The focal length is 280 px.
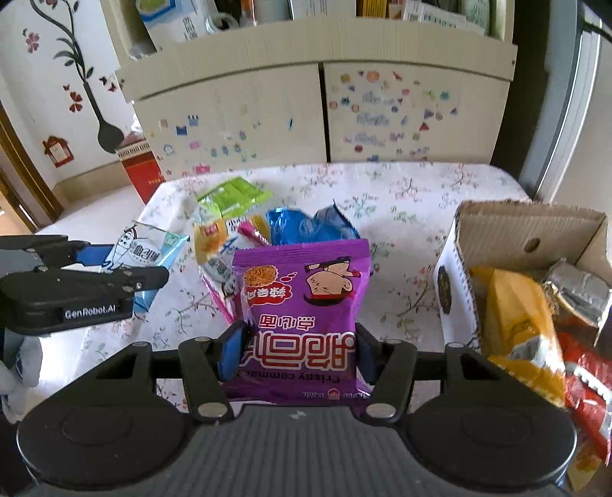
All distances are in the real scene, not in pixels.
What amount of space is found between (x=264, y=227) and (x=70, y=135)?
1135 mm

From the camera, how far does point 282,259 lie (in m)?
0.156

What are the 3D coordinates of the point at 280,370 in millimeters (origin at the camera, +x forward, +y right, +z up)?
(109, -6, -44)

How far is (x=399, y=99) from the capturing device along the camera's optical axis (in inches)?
11.98

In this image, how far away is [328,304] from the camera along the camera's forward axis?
0.129 meters

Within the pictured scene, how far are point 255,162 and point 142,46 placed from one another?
0.255 meters

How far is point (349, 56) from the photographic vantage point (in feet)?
0.876

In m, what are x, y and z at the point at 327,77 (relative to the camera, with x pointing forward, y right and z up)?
(0.292, 0.037, 0.222)

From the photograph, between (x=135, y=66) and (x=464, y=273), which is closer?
(x=464, y=273)

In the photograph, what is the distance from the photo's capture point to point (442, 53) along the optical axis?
0.243 metres

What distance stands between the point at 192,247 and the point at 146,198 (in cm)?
47.3

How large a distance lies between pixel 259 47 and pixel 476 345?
357 mm

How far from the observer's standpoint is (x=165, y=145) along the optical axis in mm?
369

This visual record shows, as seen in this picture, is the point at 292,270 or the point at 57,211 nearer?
the point at 292,270

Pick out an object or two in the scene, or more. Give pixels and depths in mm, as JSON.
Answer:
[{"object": "purple bag", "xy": [301, 317], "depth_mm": 126}, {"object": "tabletop", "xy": [413, 199], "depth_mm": 317}]

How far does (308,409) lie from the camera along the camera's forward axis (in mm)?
59

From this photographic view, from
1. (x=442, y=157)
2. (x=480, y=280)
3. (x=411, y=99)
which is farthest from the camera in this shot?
(x=442, y=157)

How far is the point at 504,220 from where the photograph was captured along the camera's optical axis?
0.173 m
